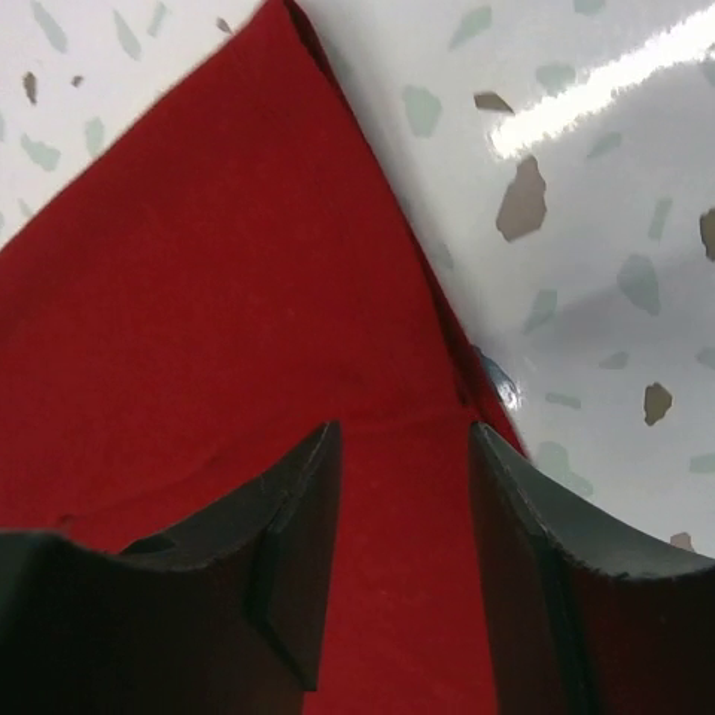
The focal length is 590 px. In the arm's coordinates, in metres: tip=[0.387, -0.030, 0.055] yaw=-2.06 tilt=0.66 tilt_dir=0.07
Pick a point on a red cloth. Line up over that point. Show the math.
Red cloth: at (222, 294)
Where the gripper would land: (451, 387)
Offset right in the picture ≈ -0.084 m
Offset up in the picture ≈ 0.023 m
Picture right, in the arm's axes = (cos(yaw), sin(yaw)) = (cos(-2.06), sin(-2.06)) = (-0.470, -0.883)
Picture up, in the arm's axes = (-sin(yaw), cos(yaw)) = (0.883, -0.470)
Move = offset right * picture right + offset up * picture up = -0.084 * (-0.470, -0.883) + 0.023 * (0.883, -0.470) = (0.060, 0.063) m
Goal = tip + move = (0.387, -0.030) + (0.060, 0.063) = (0.447, 0.033) m
Length of the move = sqrt(0.060^2 + 0.063^2) = 0.087 m
Lined up before the move (within 0.02 m)? 0.087 >= 0.02, so no
